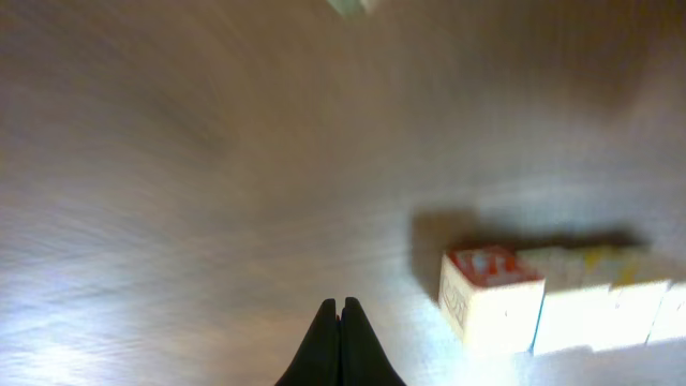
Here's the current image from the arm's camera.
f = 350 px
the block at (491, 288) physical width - 4.1 cm
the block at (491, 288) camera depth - 13.1 cm
